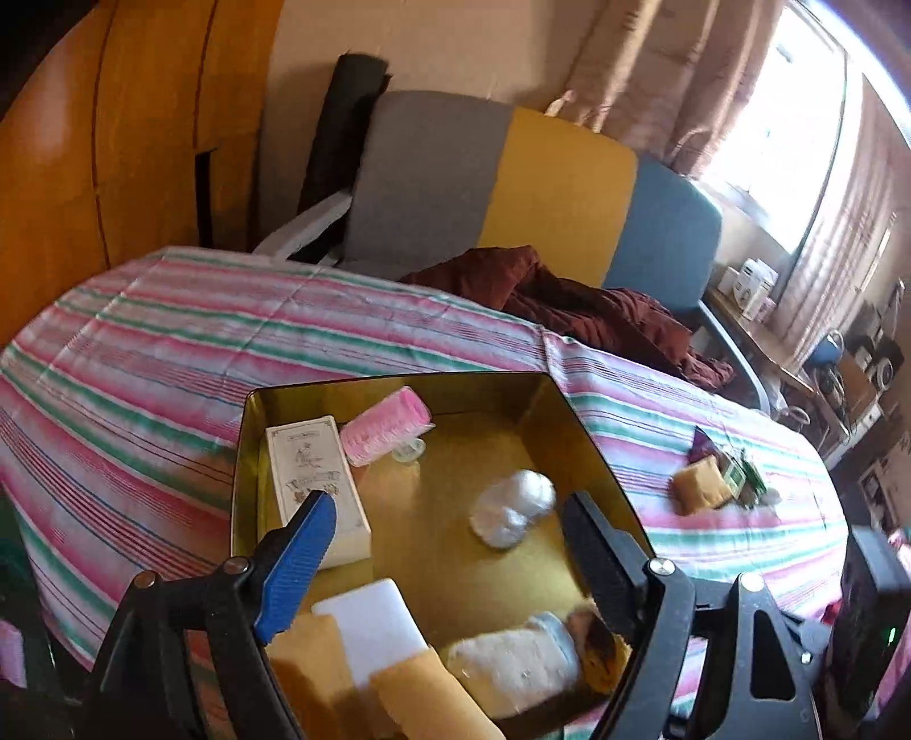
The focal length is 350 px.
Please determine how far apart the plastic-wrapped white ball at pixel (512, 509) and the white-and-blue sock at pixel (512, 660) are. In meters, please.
0.113 m
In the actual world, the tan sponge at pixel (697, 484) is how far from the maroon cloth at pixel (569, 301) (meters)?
0.398 m
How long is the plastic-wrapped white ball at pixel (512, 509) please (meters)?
0.068 m
